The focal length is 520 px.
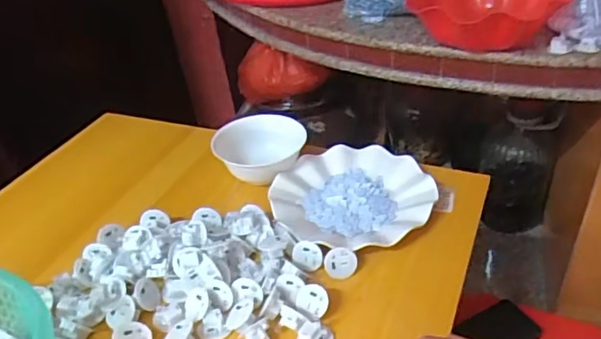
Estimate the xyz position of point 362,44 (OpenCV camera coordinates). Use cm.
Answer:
(9.7, -18.8, 81.3)

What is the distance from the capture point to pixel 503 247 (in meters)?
1.110

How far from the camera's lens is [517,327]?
702 mm

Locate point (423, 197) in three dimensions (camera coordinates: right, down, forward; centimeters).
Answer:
(14.2, 3.2, 59.3)

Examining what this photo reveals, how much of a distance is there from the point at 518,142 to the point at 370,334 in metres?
0.763

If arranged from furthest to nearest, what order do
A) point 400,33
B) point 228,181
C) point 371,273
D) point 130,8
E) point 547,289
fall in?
point 130,8, point 547,289, point 400,33, point 228,181, point 371,273

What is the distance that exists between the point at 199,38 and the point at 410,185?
874 millimetres

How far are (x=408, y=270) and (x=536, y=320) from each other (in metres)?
0.320

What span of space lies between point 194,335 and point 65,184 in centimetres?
35.2

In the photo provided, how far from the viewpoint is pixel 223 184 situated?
69.1cm

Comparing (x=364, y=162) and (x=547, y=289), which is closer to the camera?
(x=364, y=162)

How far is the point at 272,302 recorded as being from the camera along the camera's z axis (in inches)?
19.22

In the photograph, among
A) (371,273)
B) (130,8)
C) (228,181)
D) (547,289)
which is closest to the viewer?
(371,273)

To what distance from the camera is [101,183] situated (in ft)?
2.476

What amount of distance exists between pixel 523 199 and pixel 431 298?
0.696 metres

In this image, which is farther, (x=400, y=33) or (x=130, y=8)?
(x=130, y=8)

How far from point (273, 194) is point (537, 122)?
0.654 metres

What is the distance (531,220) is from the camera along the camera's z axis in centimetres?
114.3

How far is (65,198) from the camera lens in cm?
71.2

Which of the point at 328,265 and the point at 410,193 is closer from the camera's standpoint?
the point at 328,265

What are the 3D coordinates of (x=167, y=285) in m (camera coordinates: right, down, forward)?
(-0.131, 0.117, 0.527)

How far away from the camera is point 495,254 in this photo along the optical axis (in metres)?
1.101

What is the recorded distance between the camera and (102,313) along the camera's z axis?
20.11 inches
